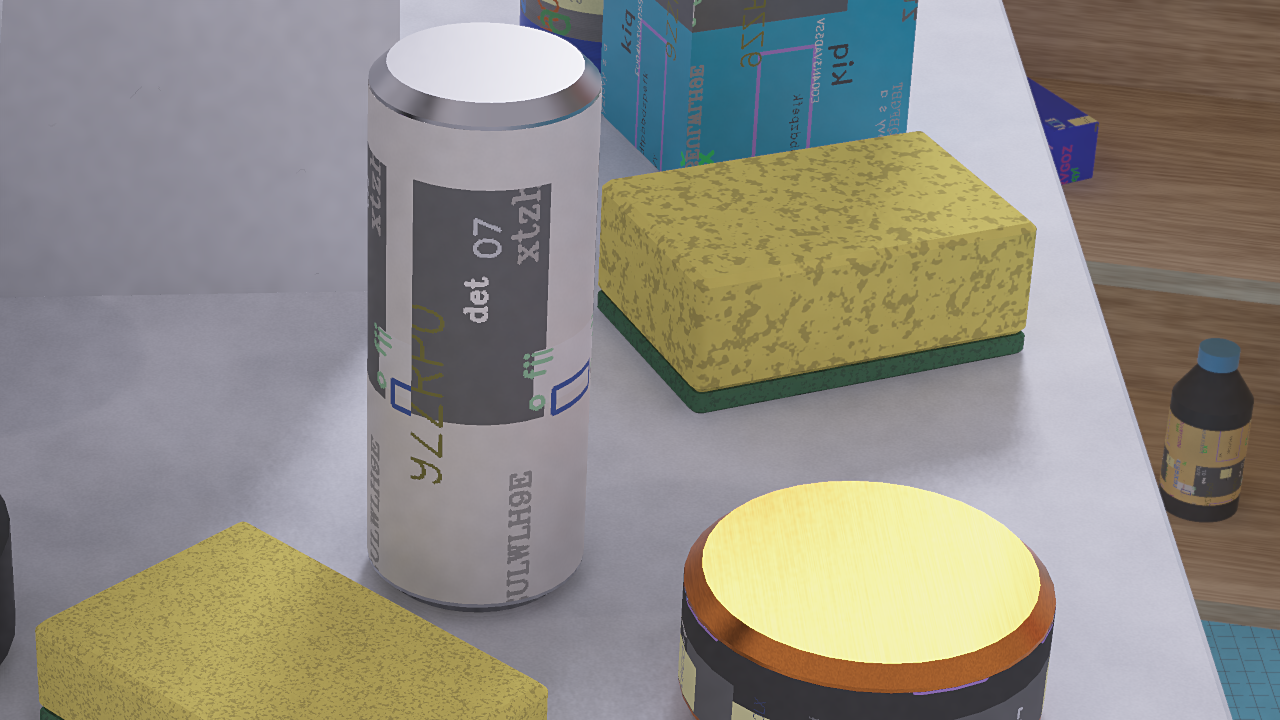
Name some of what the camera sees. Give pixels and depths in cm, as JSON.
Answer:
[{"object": "can", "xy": [480, 312], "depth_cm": 73.8}]

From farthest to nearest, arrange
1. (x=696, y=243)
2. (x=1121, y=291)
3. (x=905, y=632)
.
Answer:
(x=1121, y=291) → (x=696, y=243) → (x=905, y=632)

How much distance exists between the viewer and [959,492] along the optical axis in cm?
84.1

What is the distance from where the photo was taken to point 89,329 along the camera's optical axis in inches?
35.34

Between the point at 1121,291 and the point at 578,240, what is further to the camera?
the point at 1121,291

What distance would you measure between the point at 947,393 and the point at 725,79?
0.458ft

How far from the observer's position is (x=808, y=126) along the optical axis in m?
0.994

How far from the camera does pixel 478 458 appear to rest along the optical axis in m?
0.757

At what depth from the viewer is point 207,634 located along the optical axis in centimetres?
71.8

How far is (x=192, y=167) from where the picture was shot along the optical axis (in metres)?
0.899

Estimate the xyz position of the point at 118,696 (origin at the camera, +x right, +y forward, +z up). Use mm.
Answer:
(-113, 705, -73)

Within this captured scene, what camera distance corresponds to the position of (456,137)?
0.718 metres

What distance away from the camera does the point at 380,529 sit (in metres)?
0.781

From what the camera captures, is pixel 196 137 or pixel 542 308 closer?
pixel 542 308

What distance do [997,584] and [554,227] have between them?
129mm

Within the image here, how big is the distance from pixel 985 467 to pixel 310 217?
8.01 inches

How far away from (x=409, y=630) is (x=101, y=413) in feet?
0.556

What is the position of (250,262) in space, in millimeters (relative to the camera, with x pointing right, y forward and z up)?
(-109, 916, 27)
